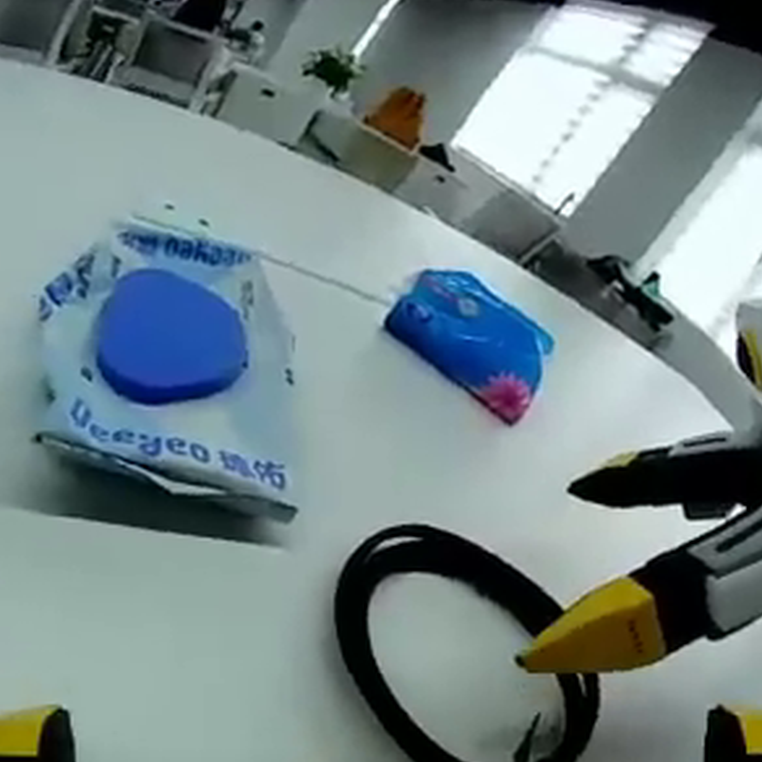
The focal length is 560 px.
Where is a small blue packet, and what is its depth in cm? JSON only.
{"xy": [450, 319], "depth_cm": 41.9}
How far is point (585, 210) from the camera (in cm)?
292.8
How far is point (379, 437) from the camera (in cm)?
30.9
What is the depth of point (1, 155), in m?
0.313
